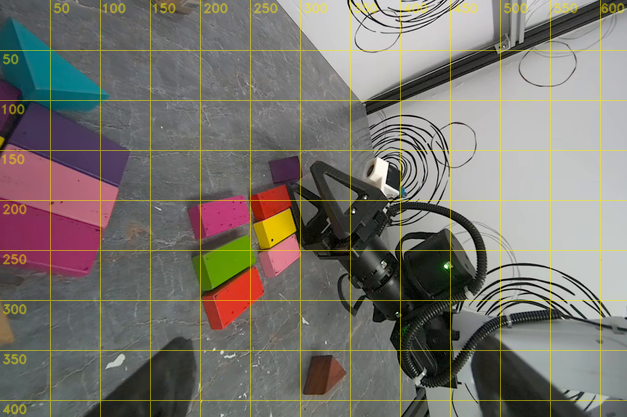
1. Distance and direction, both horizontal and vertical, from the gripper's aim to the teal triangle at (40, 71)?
The lateral and vertical move bringing the gripper in line with the teal triangle at (40, 71) is 17 centimetres left and 6 centimetres up.
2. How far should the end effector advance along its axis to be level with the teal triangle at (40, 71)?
In the gripper's forward direction, the gap from the tips to the teal triangle at (40, 71) measures 12 centimetres.
